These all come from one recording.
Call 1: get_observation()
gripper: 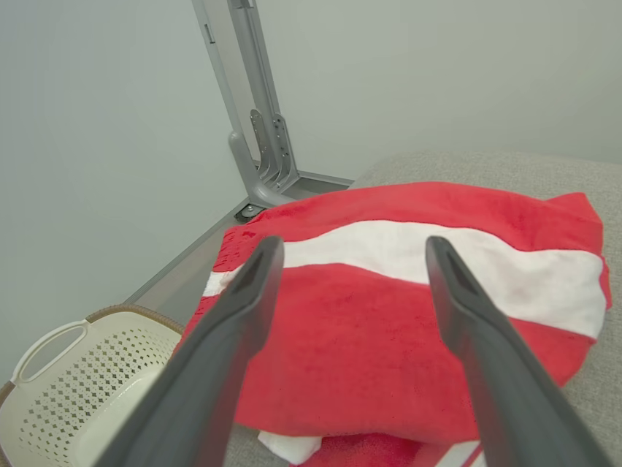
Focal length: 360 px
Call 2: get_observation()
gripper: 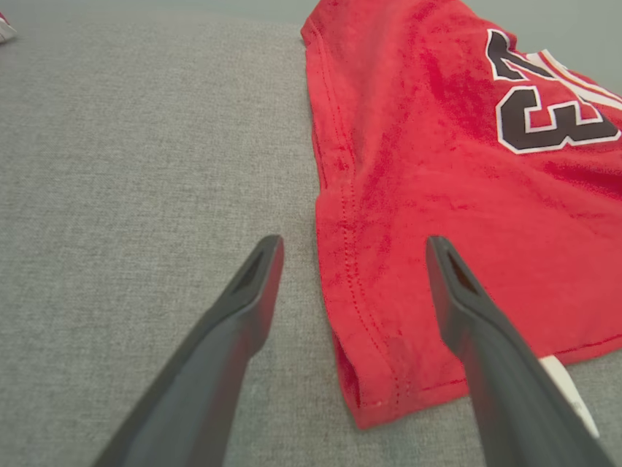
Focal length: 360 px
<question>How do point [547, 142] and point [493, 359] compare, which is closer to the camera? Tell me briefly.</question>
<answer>Point [493, 359].</answer>
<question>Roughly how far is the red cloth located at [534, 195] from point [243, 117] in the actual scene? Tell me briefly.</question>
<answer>About 180mm apart.</answer>
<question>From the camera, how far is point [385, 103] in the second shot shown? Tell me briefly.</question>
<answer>That's 198mm.</answer>
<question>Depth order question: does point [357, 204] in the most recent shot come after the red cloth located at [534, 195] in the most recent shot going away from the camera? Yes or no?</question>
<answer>no</answer>
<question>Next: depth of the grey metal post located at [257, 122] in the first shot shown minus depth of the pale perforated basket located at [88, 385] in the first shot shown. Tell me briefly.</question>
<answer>It's 335mm deeper.</answer>
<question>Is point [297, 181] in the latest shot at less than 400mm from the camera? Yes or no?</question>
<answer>yes</answer>
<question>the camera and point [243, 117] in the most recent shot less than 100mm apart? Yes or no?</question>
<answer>no</answer>
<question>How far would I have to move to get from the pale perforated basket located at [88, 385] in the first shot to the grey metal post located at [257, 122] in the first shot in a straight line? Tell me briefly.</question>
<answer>Somewhere around 662mm.</answer>
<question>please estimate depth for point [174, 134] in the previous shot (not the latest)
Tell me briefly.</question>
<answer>Point [174, 134] in the previous shot (not the latest) sits about 693mm away.</answer>
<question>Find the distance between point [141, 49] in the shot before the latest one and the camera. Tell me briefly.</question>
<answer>The camera is 604mm from point [141, 49] in the shot before the latest one.</answer>
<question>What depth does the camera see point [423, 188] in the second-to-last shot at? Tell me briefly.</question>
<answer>Close to 214mm.</answer>
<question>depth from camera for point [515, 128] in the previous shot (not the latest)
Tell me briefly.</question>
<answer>607mm, roughly.</answer>
